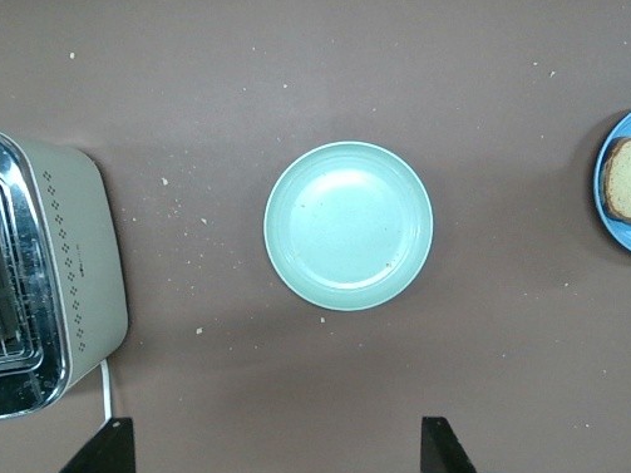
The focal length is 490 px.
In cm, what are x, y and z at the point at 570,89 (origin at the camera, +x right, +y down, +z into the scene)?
(31.1, -17.9, 59.6)

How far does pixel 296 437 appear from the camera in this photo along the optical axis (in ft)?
2.002

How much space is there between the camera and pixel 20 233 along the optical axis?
0.395 m

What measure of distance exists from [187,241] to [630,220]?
0.536 metres

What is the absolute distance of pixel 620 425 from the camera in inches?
24.87

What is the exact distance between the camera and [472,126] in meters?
0.593

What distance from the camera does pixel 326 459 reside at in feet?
2.016

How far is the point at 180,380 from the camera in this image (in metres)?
0.597

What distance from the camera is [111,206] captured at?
0.576m

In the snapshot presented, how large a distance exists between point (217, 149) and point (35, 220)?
232 millimetres

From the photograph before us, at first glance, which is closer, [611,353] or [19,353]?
[19,353]

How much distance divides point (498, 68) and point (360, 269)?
0.966 feet

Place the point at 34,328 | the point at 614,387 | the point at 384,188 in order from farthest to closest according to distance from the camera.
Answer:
the point at 614,387 → the point at 384,188 → the point at 34,328

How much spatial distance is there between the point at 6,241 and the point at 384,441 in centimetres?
48.2

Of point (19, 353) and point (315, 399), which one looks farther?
point (315, 399)

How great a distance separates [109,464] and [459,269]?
53.1 centimetres

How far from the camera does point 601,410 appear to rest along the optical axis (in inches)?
24.76

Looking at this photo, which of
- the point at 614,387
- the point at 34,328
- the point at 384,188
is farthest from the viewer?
the point at 614,387

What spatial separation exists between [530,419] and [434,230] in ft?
0.914

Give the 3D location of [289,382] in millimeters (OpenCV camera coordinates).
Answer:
(-33, 182, 604)

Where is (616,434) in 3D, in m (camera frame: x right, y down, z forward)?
(0.395, 0.260, 0.632)

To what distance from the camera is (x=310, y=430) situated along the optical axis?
610mm
